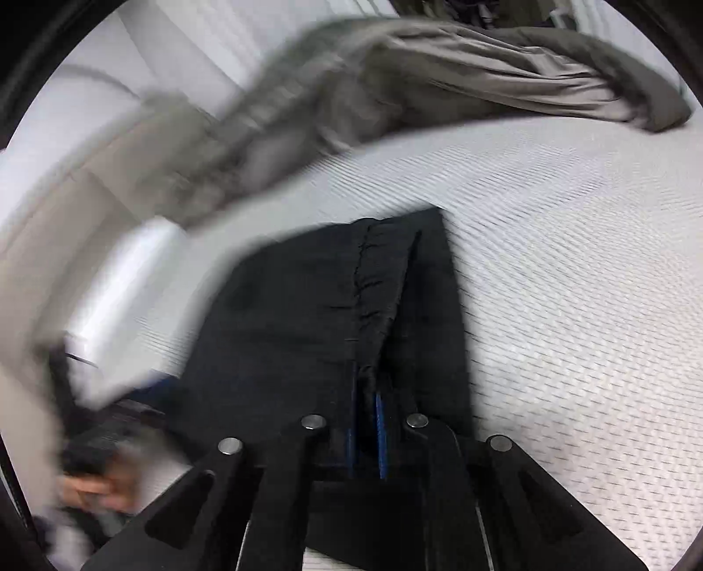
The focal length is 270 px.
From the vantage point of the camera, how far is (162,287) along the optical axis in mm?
628

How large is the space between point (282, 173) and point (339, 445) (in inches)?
25.77

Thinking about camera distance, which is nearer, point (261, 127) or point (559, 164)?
point (559, 164)

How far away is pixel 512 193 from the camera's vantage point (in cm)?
26.7

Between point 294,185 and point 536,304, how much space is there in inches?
23.90

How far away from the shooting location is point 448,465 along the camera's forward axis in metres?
0.060

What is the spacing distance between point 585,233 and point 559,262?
56mm

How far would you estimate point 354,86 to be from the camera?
433mm

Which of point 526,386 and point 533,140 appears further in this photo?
point 533,140

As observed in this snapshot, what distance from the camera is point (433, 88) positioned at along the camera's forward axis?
47.0cm

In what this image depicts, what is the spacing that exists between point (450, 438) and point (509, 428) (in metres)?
0.092

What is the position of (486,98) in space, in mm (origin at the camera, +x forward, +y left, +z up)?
(441, -287, 461)

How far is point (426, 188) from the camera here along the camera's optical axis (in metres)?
0.351

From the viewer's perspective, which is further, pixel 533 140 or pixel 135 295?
pixel 135 295

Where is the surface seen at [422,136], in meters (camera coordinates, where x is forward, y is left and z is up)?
(0.516, -0.137, 0.366)

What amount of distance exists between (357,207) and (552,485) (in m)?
0.400

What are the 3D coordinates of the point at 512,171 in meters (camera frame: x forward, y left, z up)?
(0.299, -0.207, 0.176)

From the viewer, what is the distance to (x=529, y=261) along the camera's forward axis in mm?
200

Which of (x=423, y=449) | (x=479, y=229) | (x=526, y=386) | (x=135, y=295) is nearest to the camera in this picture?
(x=423, y=449)

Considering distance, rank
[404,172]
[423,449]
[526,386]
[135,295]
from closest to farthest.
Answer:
1. [423,449]
2. [526,386]
3. [404,172]
4. [135,295]

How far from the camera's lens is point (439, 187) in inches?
13.36

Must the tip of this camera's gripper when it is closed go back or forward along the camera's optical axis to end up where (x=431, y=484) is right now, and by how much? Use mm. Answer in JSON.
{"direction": "back", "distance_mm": 74}

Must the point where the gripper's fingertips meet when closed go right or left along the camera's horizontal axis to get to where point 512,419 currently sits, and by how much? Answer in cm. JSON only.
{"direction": "right", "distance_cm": 8.9}

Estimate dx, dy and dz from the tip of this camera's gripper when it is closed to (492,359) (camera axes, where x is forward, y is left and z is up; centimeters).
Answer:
(3.5, -8.7, -0.3)

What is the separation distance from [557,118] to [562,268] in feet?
1.546

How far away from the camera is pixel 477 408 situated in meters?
0.148

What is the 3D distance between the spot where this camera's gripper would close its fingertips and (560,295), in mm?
162
